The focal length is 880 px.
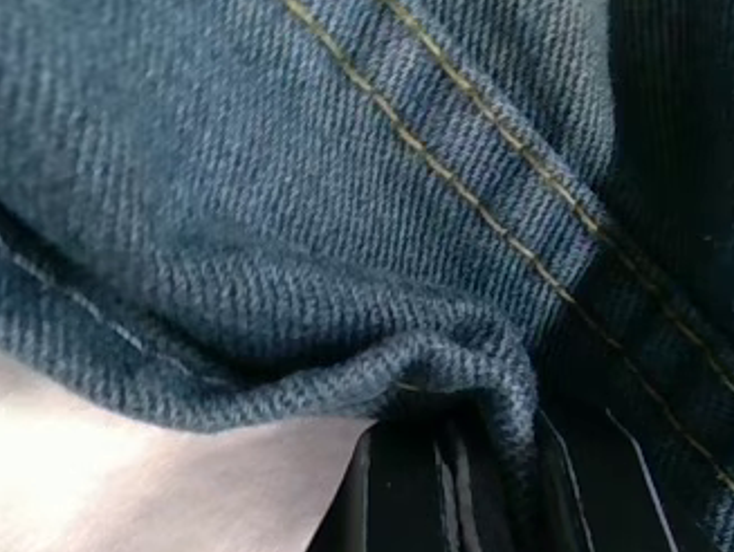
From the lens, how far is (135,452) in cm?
9.3

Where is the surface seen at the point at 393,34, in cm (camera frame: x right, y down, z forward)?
(0.3, -2.3, 8.5)

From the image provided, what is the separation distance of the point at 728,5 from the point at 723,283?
0.03 m

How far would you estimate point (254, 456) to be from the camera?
9.6 centimetres

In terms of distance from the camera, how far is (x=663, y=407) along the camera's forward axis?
0.09 m

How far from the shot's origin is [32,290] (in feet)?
0.23

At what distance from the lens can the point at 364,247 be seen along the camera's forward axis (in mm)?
89

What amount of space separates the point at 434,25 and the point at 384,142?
1.2cm

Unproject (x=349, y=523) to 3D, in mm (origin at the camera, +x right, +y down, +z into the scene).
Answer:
(-1, 19, 66)

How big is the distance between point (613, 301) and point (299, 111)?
0.125 feet

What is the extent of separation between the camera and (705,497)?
0.09m

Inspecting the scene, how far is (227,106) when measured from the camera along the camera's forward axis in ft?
0.27

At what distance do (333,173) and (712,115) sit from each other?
0.04 meters

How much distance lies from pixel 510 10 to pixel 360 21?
15 millimetres

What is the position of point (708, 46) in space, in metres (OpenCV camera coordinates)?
(0.034, -0.023, 0.088)

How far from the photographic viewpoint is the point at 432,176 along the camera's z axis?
0.09 meters

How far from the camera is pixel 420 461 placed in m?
0.07
